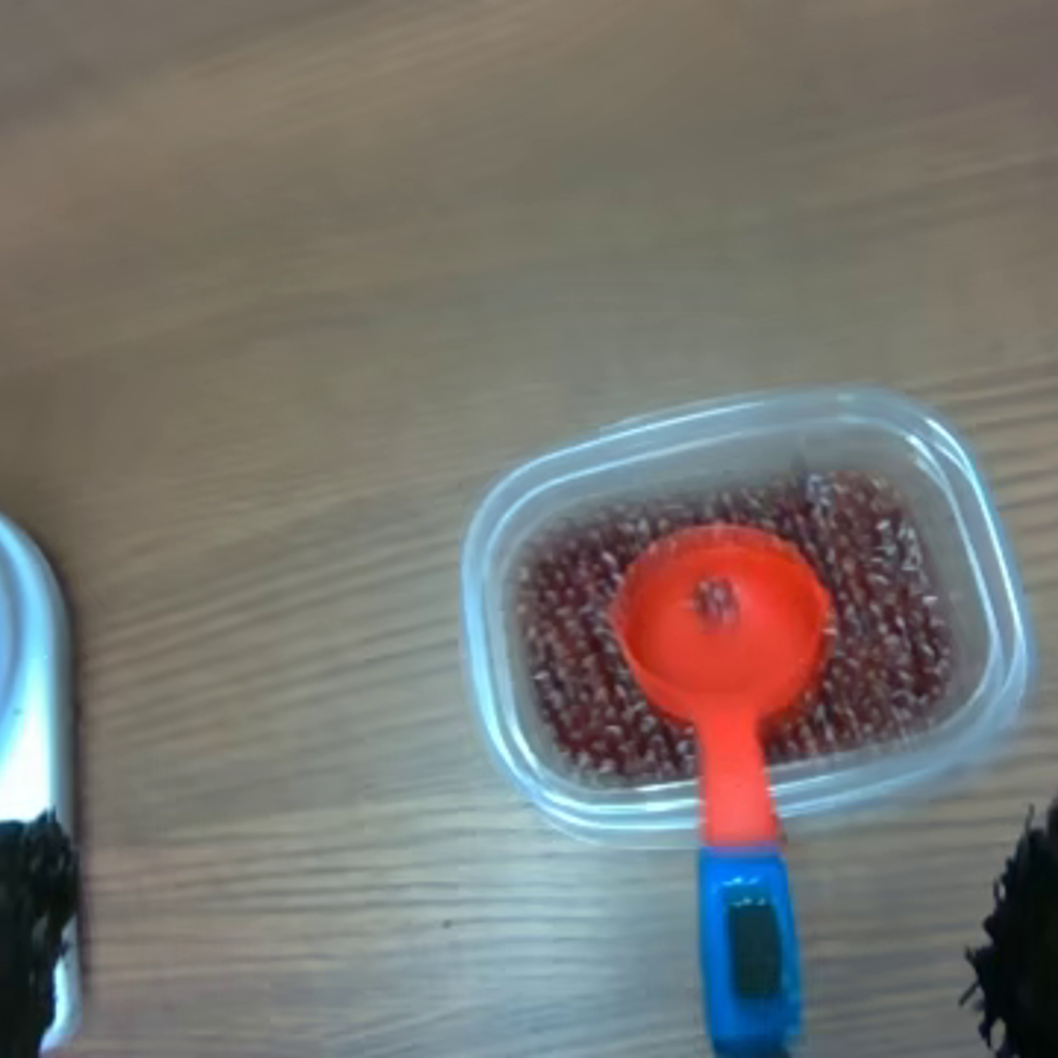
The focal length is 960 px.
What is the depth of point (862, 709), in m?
0.301
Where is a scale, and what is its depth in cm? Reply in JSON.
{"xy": [1, 759], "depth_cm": 35.9}
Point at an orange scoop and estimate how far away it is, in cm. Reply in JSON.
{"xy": [718, 606], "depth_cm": 32.0}
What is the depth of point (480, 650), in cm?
28.7
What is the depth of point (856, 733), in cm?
29.9
